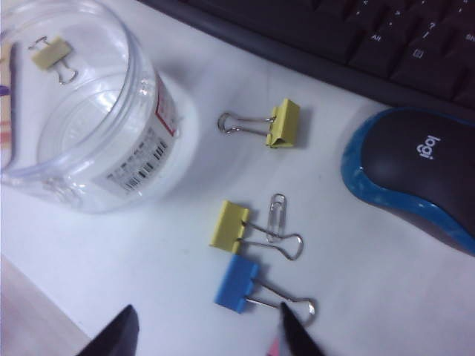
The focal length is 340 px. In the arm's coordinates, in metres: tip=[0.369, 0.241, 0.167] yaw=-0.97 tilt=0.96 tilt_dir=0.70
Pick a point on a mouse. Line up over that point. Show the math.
Mouse: pixel (415, 178)
Spot straight below the gripper: (246, 315)
Gap right in the image ≈ 0.078 m
Gap up in the image ≈ 0.056 m
Image right, in the arm's axes = (cos(yaw), sin(yaw)) = (cos(-0.97), sin(-0.97)) = (0.565, -0.825)
Image up, in the arm's axes = (-sin(yaw), cos(yaw)) = (0.825, 0.565)
Move = gap right × image right + gap up × image up = 0.078 × (0.565, -0.825) + 0.056 × (0.825, 0.565) = (0.090, -0.033) m
Goal = tip + move = (0.369, 0.241) + (0.090, -0.033) = (0.459, 0.208) m
Distance to move = √(0.090² + (-0.033)²) = 0.096 m
Lined up before the move (within 0.02 m)? 0.096 ≥ 0.02, so no
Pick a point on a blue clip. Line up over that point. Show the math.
Blue clip: pixel (238, 282)
Spot straight below the gripper: (246, 315)
Gap right in the image ≈ -0.003 m
Gap up in the image ≈ 0.014 m
Image right, in the arm's axes = (cos(yaw), sin(yaw)) = (cos(-0.97), sin(-0.97)) = (0.565, -0.825)
Image up, in the arm's axes = (-sin(yaw), cos(yaw)) = (0.825, 0.565)
Move = gap right × image right + gap up × image up = -0.003 × (0.565, -0.825) + 0.014 × (0.825, 0.565) = (0.010, 0.010) m
Goal = tip + move = (0.369, 0.241) + (0.010, 0.010) = (0.379, 0.251) m
Distance to move = √(0.010² + 0.010²) = 0.014 m
Lined up before the move (within 0.02 m)? 0.014 < 0.02, so yes
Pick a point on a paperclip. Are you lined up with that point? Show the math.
Paperclip: pixel (277, 215)
Spot straight below the gripper: (246, 315)
Gap right in the image ≈ 0.017 m
Gap up in the image ≈ 0.050 m
Image right, in the arm's axes = (cos(yaw), sin(yaw)) = (cos(-0.97), sin(-0.97)) = (0.565, -0.825)
Image up, in the arm's axes = (-sin(yaw), cos(yaw)) = (0.825, 0.565)
Move = gap right × image right + gap up × image up = 0.017 × (0.565, -0.825) + 0.050 × (0.825, 0.565) = (0.051, 0.014) m
Goal = tip + move = (0.369, 0.241) + (0.051, 0.014) = (0.420, 0.255) m
Distance to move = √(0.051² + 0.014²) = 0.053 m
Lined up (within 0.02 m)? 0.053 ≥ 0.02, so no
